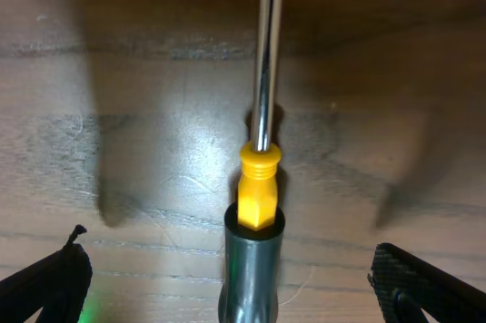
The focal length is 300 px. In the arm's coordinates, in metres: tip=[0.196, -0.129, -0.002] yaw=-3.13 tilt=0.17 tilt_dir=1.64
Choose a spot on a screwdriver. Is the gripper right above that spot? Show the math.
Screwdriver: at (253, 215)
Where the gripper would land: (227, 268)
Error right in the image ≈ 0.007 m
Error up in the image ≈ 0.024 m
Image right, in the arm's axes = (cos(yaw), sin(yaw)) = (cos(-3.13), sin(-3.13)) = (-1.000, -0.012)
Image up, in the arm's axes = (-sin(yaw), cos(yaw)) = (0.012, -1.000)
Move = error right × image right + error up × image up = 0.007 × (-1.000, -0.012) + 0.024 × (0.012, -1.000) = (-0.007, -0.024) m
Target = tip + move = (0.196, -0.129) + (-0.007, -0.024) = (0.189, -0.153) m
Length of the move = √((-0.007)² + (-0.024)²) = 0.025 m
Lined up (within 0.02 m)? 0.025 ≥ 0.02, so no
